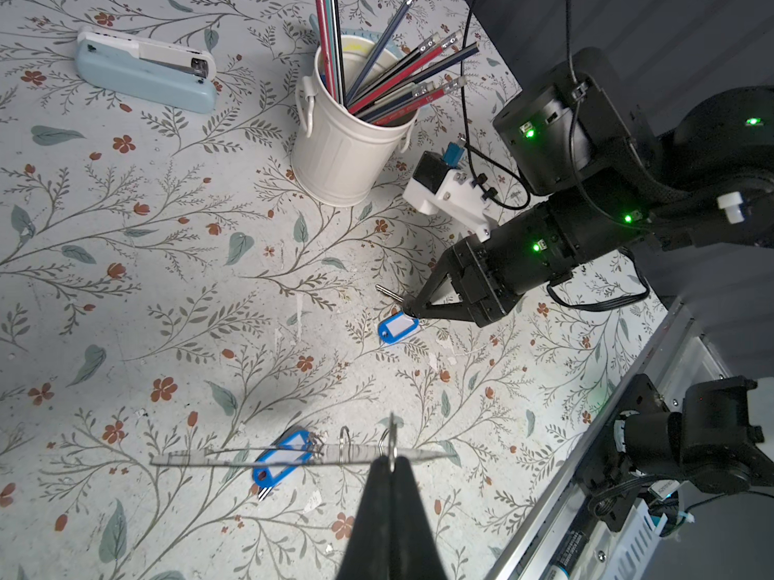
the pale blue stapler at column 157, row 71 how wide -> ~50 mm
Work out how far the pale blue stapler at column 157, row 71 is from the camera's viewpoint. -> ~307 mm
